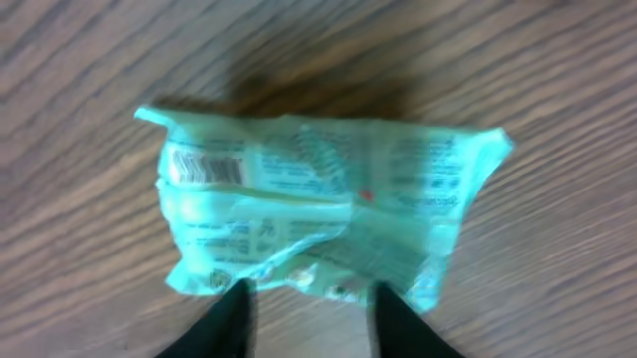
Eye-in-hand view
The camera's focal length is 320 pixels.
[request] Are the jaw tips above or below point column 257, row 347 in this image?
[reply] Above.
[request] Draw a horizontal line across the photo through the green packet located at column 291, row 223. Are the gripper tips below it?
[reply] Yes.
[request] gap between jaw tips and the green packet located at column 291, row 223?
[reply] 0.026 m.
